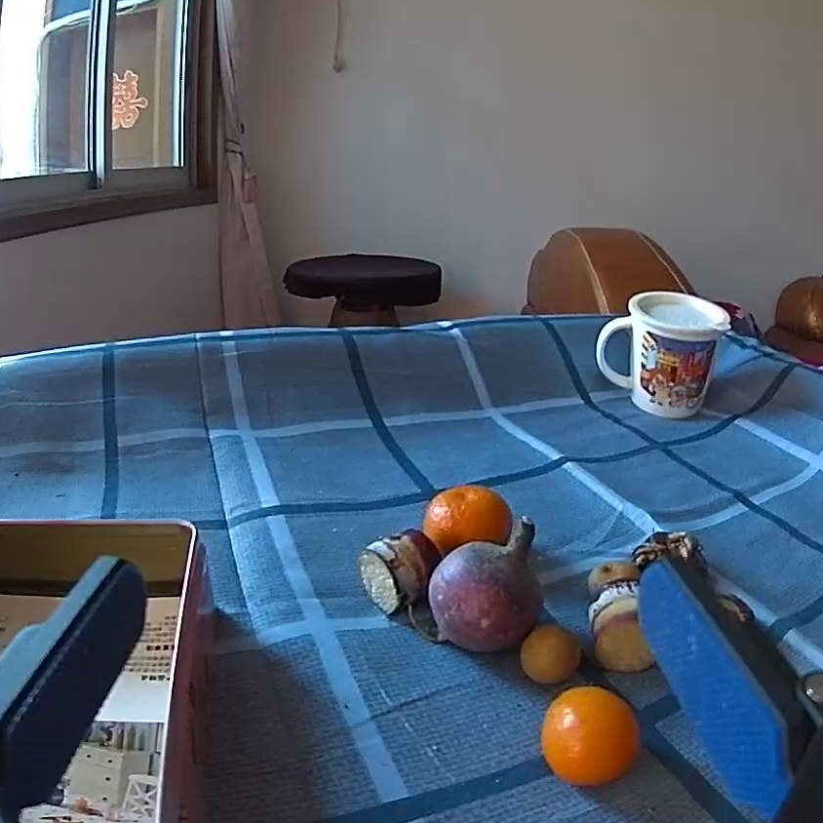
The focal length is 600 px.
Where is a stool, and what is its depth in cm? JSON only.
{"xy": [364, 283], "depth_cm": 213.6}
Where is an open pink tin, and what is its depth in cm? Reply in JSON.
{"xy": [18, 603], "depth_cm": 25.2}
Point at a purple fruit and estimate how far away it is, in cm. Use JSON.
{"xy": [486, 595], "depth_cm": 23.6}
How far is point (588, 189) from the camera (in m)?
2.377
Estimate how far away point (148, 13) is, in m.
1.824
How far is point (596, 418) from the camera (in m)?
0.508
